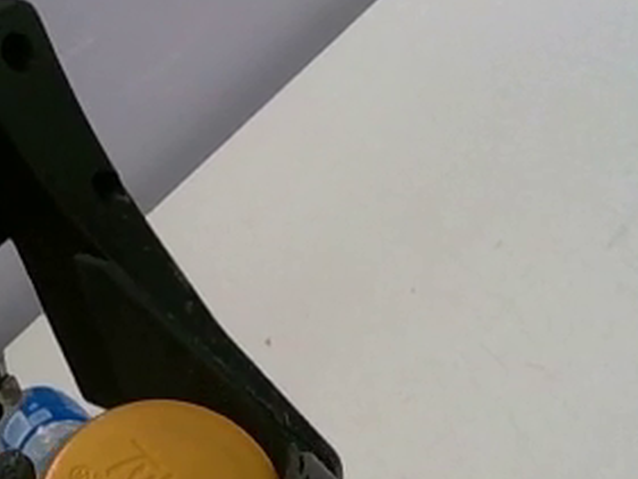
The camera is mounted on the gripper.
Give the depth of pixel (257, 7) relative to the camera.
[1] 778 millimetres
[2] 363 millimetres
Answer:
[1]
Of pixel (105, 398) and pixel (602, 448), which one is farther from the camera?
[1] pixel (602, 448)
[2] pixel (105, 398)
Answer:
[1]
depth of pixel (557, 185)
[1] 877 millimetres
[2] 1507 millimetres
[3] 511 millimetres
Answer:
[3]
